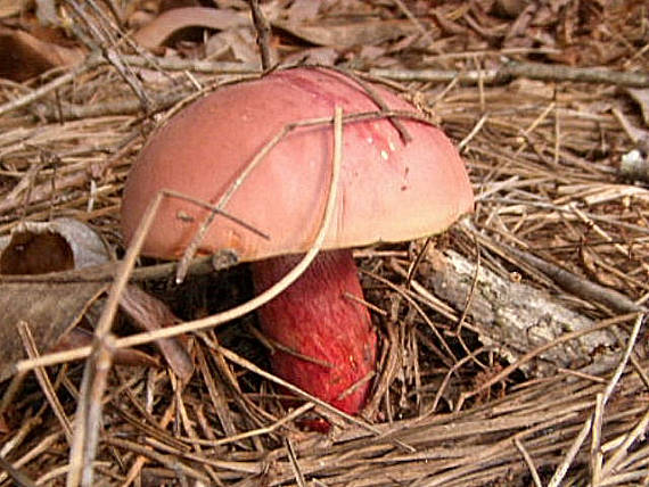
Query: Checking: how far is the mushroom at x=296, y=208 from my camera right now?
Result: I'd say 0.257 m.
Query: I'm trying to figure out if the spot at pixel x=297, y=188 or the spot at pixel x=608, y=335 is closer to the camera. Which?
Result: The spot at pixel x=297, y=188, it seems.
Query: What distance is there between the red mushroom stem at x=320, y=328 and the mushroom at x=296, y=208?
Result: Close to 0.061 m.
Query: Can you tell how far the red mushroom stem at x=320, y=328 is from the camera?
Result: 0.309 m from the camera.
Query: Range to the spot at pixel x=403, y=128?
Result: The depth is 0.275 m.
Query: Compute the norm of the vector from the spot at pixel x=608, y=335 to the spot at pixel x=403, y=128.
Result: Looks like 0.098 m.
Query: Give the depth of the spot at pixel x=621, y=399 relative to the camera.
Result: 0.295 m.
